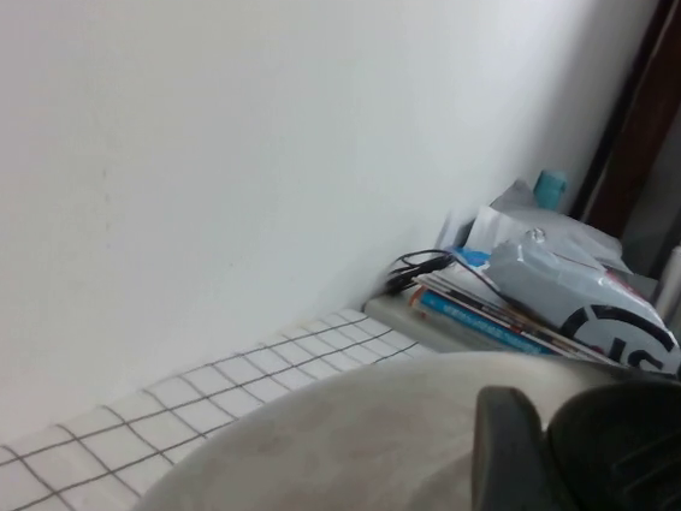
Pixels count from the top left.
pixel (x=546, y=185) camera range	55 inches
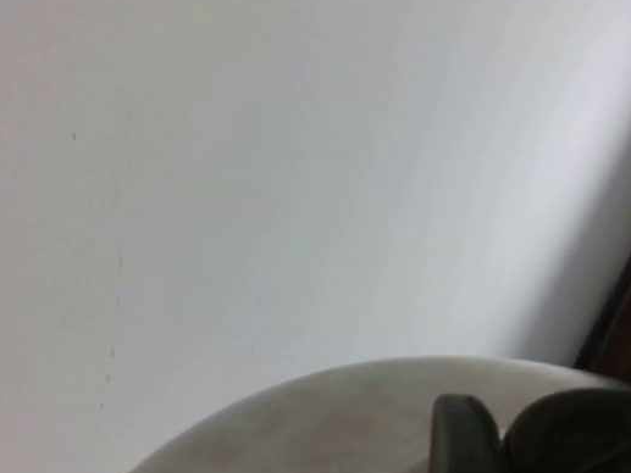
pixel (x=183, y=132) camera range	18 inches
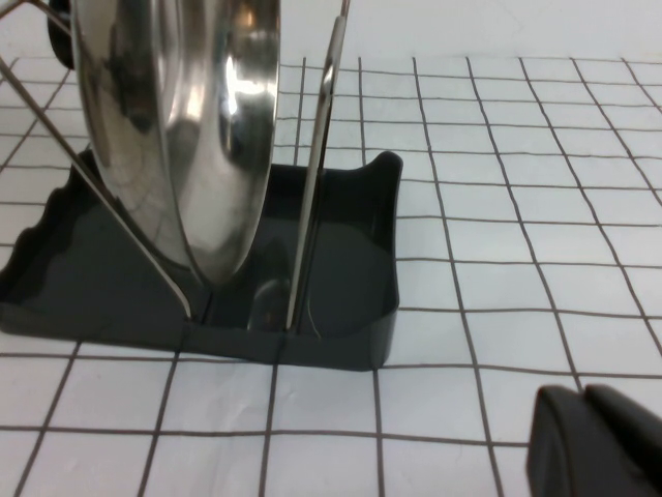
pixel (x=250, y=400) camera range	12 inches
